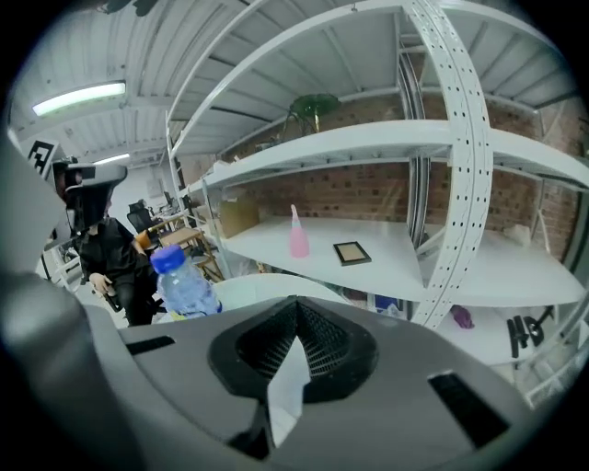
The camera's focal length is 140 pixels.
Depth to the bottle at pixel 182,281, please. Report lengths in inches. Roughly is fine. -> About 5 inches.
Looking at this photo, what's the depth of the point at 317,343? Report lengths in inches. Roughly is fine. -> Its depth is about 3 inches.
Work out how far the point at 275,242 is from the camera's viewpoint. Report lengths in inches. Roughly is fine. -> 30 inches or so.
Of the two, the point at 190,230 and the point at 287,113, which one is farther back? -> The point at 190,230 is the more distant one.
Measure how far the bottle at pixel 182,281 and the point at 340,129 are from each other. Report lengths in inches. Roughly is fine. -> It comes to 16 inches.
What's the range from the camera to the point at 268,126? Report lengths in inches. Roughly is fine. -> Somewhere near 39 inches.
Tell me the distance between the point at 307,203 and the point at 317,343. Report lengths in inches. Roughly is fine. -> Around 45 inches.
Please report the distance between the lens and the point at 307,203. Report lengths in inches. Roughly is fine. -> Estimated at 46 inches.
